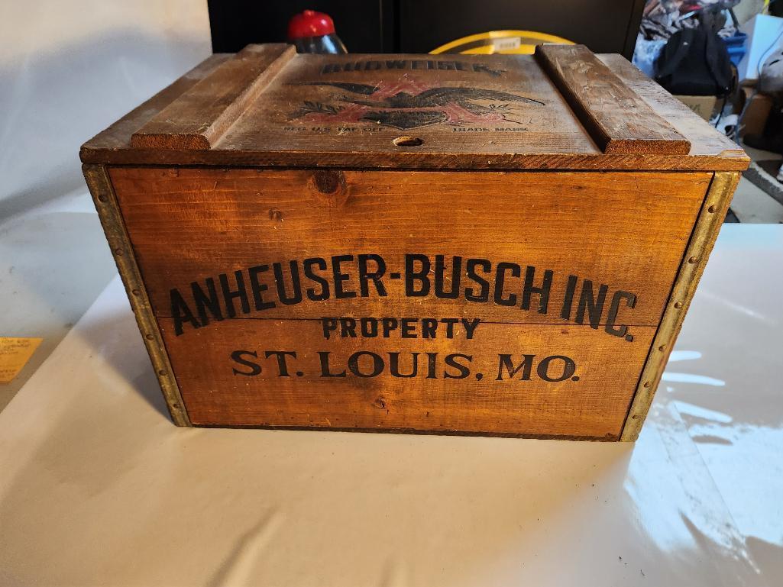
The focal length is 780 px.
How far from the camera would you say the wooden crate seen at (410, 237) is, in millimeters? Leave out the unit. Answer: 559
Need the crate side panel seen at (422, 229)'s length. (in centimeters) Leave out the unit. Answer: 39
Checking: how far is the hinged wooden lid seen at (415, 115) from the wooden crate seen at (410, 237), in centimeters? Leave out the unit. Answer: 11
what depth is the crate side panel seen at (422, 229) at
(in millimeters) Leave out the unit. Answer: 555
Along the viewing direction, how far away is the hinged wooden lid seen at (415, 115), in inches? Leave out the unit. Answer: 24
